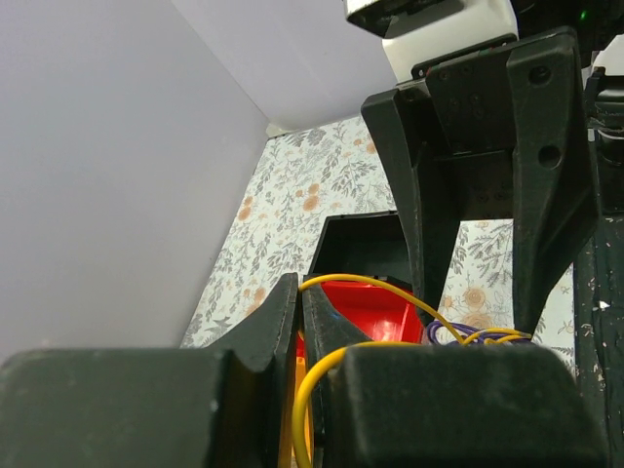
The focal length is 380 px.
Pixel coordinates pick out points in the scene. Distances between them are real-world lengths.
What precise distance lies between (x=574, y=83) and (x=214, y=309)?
2.532 ft

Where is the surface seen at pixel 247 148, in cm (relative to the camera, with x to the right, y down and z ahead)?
(-15.4, -23.9, 103.0)

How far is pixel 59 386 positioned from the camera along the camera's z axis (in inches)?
1.24

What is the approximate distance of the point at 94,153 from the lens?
0.704 meters

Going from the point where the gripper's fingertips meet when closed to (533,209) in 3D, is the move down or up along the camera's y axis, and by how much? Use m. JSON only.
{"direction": "up", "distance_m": 0.030}

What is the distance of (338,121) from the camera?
937mm

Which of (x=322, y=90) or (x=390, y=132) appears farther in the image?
(x=322, y=90)

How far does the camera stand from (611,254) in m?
0.466

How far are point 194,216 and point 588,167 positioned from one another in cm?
80.5

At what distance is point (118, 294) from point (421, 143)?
2.250 feet

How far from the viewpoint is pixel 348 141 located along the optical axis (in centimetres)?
87.0

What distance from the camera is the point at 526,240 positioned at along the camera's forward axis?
0.543 ft

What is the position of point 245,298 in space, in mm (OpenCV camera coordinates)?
(-122, 126, 789)

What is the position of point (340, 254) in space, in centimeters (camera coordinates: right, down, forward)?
(6.4, 3.0, 67.0)

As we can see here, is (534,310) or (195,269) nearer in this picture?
(534,310)

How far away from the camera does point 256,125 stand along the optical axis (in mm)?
1065

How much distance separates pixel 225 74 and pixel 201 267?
1.640 feet

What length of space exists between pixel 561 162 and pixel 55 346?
2.421 feet

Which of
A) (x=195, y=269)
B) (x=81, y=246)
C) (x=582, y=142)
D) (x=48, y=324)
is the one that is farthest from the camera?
(x=195, y=269)

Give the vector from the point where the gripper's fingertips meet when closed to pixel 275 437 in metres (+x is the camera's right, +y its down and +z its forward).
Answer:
(-0.003, 0.015, -0.087)

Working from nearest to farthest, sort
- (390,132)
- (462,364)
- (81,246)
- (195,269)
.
(462,364), (390,132), (81,246), (195,269)

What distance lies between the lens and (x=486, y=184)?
21.3cm

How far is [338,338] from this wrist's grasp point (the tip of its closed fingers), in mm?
67

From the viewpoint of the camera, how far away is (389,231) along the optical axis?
625 mm

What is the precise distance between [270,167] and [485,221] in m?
0.576

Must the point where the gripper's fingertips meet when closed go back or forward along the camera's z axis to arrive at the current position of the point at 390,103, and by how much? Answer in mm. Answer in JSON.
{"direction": "forward", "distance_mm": 41}
